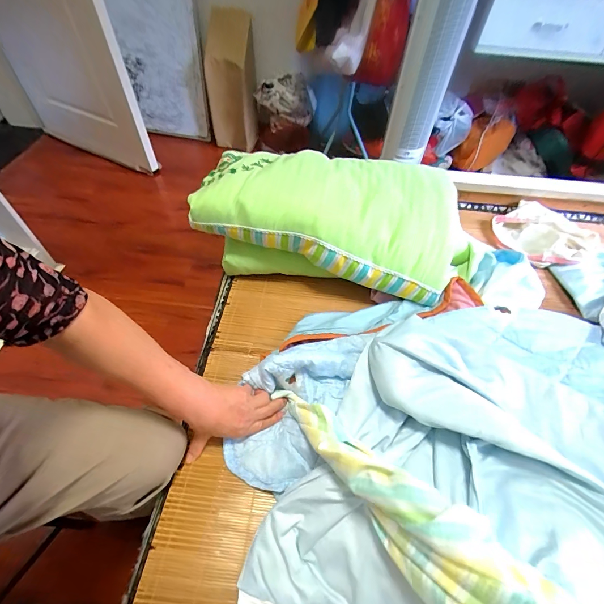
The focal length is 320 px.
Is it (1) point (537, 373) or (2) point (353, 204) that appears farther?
(2) point (353, 204)

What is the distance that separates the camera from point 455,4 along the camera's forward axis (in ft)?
2.887

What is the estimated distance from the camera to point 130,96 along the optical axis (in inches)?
52.96

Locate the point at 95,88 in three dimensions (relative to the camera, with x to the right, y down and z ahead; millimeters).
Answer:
(-859, -890, 1338)

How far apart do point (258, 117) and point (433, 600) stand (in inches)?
69.85

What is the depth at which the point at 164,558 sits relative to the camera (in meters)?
0.415

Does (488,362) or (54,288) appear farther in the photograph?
(488,362)

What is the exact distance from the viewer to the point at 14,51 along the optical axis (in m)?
1.363

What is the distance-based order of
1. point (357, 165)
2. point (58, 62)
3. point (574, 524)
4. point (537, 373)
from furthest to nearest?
point (58, 62)
point (357, 165)
point (537, 373)
point (574, 524)

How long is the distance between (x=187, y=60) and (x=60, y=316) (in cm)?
163.5

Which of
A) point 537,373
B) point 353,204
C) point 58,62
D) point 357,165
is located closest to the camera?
point 537,373

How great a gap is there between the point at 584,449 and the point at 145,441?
53.5cm

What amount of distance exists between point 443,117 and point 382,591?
143.5cm

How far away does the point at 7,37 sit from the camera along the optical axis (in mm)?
1324

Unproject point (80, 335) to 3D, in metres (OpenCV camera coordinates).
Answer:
(-0.235, 0.036, 0.340)

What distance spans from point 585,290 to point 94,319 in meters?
0.878

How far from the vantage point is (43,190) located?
1716mm

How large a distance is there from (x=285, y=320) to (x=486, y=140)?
4.343ft

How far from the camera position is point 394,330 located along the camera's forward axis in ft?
1.623

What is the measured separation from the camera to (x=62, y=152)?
63.87 inches

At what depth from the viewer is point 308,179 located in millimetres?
619

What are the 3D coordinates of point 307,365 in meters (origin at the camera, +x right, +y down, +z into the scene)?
(0.009, 0.098, 0.495)

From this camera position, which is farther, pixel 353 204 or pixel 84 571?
pixel 84 571
